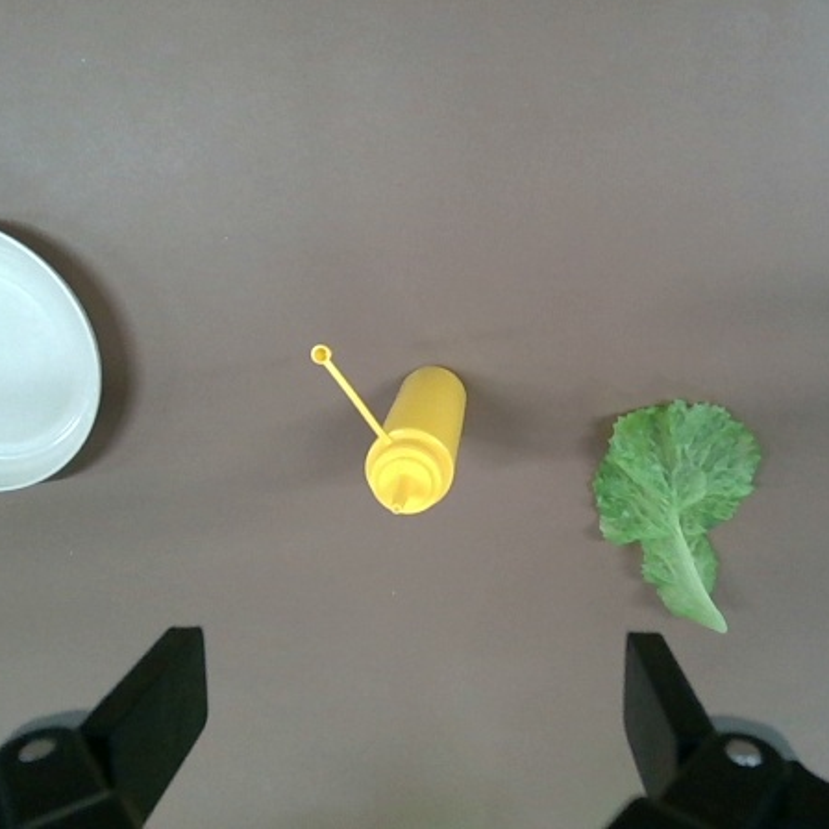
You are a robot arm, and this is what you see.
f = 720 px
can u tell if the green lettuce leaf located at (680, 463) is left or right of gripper Right
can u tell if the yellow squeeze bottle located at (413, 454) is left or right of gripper Left
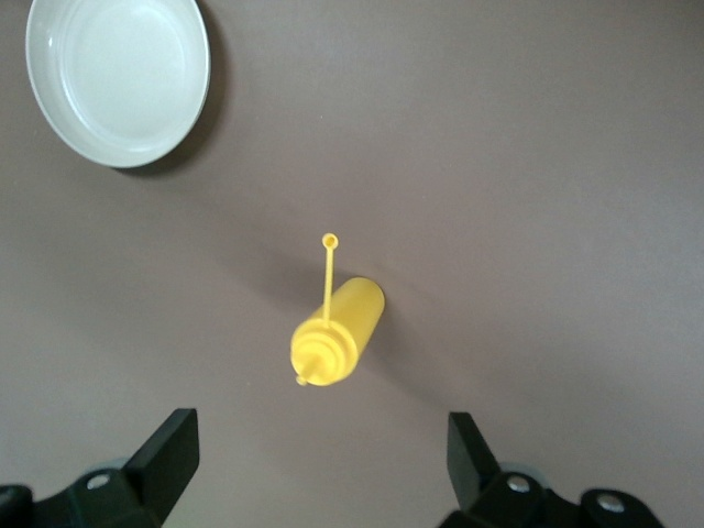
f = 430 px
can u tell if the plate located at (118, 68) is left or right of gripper Left
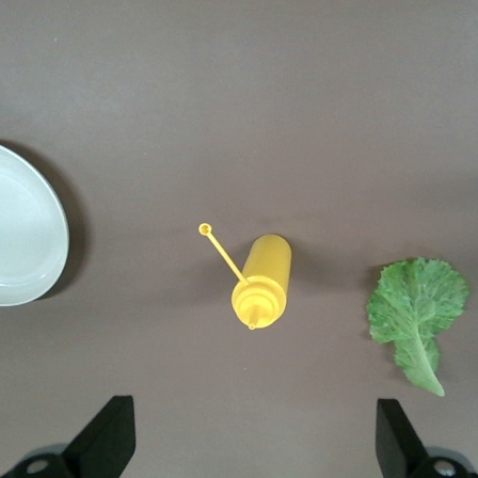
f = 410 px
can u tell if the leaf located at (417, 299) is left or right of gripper Right
